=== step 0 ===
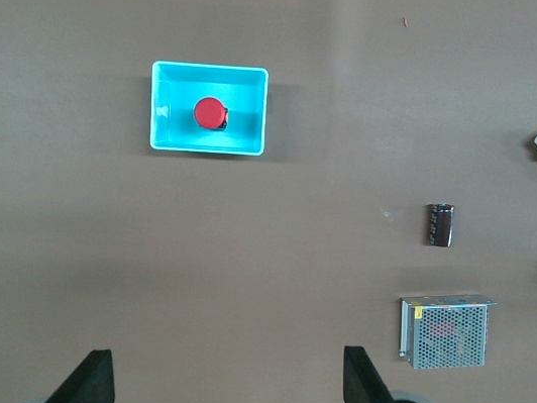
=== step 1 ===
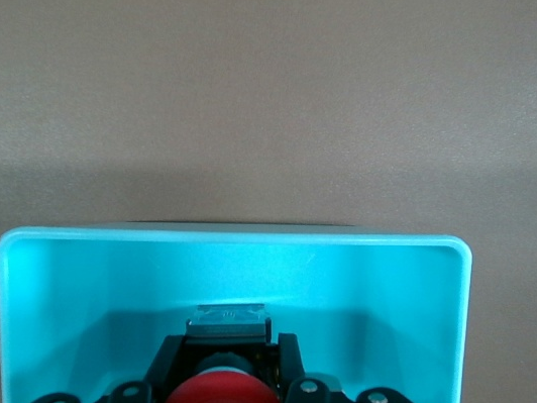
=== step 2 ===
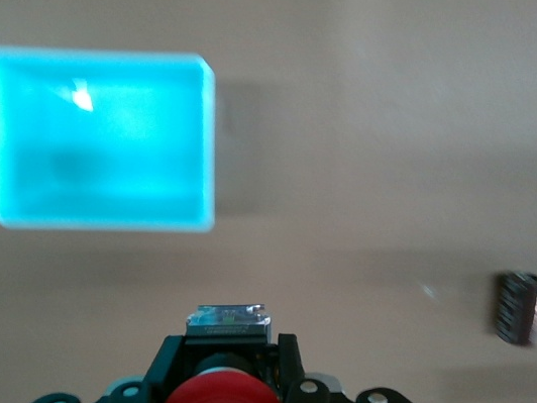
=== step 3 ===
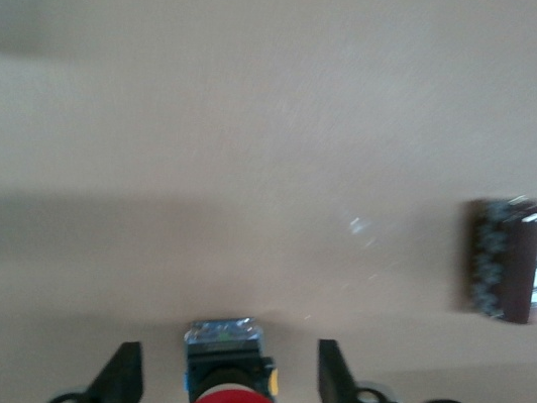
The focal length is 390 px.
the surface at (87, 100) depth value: 7.1 inches
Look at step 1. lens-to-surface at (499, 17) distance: 7.4 inches
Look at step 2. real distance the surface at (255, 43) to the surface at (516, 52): 8.3 inches
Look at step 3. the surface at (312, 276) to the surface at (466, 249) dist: 3.5 inches
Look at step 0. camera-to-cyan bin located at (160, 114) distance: 20.2 inches
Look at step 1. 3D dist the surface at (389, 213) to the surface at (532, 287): 3.3 inches
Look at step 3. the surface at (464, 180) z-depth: 8.4 inches
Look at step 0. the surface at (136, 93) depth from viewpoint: 21.7 inches
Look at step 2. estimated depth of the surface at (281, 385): 4.9 inches
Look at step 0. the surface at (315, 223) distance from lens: 23.1 inches
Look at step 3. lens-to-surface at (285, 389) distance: 8.3 inches
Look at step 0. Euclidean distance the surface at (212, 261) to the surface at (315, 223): 6.5 inches
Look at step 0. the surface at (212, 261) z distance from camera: 23.0 inches
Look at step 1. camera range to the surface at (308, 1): 7.1 inches
